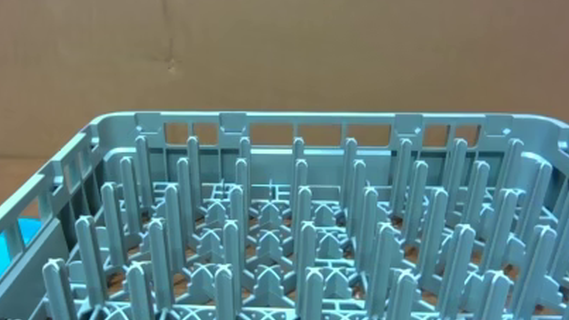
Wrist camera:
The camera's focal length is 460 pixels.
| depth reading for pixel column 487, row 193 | 50.5 centimeters |
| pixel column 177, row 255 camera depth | 38.5 centimeters |
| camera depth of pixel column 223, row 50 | 57.4 centimeters |
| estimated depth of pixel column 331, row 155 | 50.9 centimeters |
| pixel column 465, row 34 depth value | 57.0 centimeters |
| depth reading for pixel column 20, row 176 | 57.8 centimeters |
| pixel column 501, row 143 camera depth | 50.2 centimeters |
